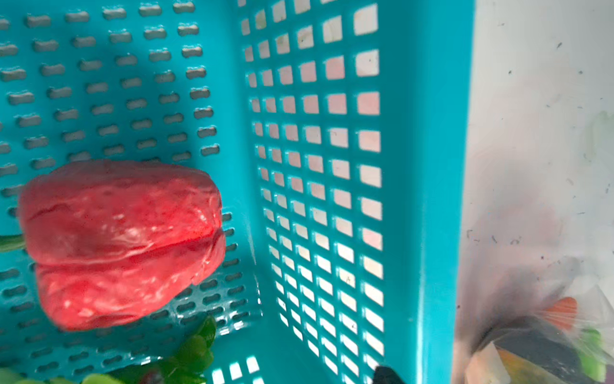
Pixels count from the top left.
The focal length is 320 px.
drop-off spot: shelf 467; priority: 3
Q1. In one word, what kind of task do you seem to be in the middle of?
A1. Sorting

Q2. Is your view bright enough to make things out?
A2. Yes, the scene is brightly lit and the main items are easy to make out.

Q3. Is the teal basket at x=440, y=132 more remote from the camera than the surface at x=160, y=268?
A3. no

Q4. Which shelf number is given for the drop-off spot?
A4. Shelf 467

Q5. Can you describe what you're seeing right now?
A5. A wrinkled red pepper lies in a teal plastic basket with slotted holes, with some green items near the bottom and a clear bag on a pale surface to the right.

Q6. How far does the camera sit from the surface at x=570, y=61? No need to be exact.
A6. about 10 inches

Q7. Which has the lower depth value, the surface at x=239, y=117 or the red pepper at x=123, y=241?
A7. the red pepper at x=123, y=241

